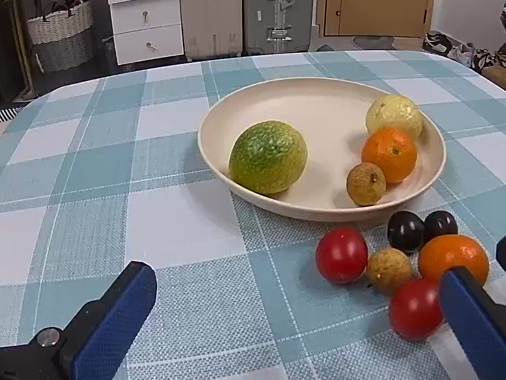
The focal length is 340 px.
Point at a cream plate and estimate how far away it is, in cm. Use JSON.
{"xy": [306, 103], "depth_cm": 36.1}
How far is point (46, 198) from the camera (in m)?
0.23
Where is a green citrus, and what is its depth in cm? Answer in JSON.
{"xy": [268, 156], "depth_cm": 22.0}
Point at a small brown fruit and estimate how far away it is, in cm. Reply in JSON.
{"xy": [365, 183], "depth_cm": 22.4}
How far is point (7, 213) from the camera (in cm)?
21.3
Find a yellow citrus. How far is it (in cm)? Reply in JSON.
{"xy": [394, 115], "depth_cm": 27.5}
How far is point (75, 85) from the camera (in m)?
0.44
